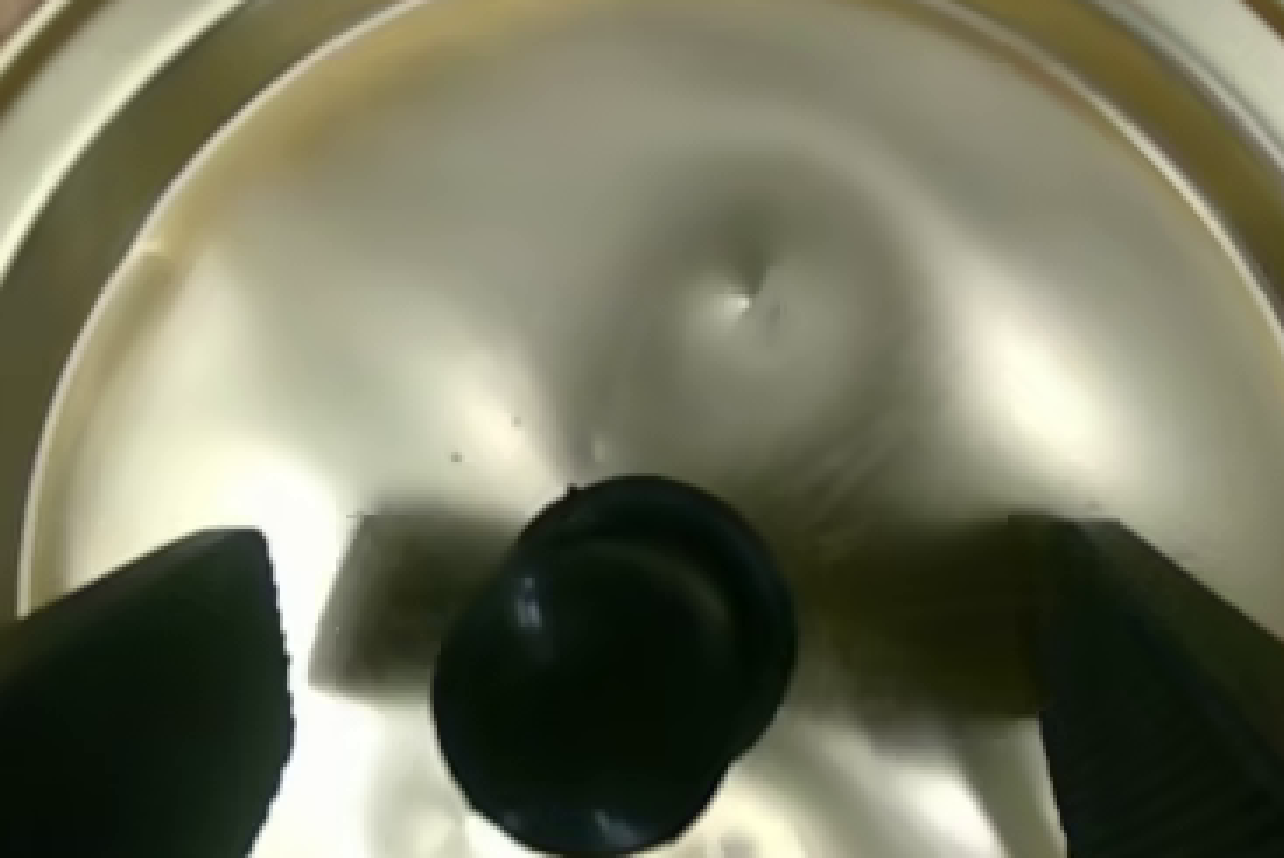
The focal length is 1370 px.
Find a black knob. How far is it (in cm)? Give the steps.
Pixel: (617, 663)
Opposite edges: (498, 822), (733, 512)
Span in the image = √((733 - 498)² + (822 - 512)²) = 389 px
Real span ≈ 3.3 cm
Depth = focal length × real span / span in the image = 1370 × 3.3 / 389 = 11.6 cm
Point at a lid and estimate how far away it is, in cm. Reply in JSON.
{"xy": [764, 127], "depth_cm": 13.9}
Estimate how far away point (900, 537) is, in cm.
13.7
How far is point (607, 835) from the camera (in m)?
0.109
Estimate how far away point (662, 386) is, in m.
0.139
